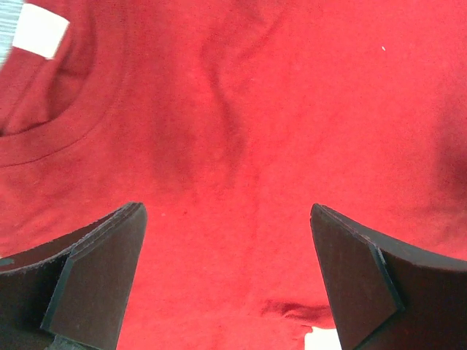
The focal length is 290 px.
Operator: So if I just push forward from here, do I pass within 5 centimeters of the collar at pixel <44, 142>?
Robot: no
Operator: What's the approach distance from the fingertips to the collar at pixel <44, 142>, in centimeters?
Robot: 5.5
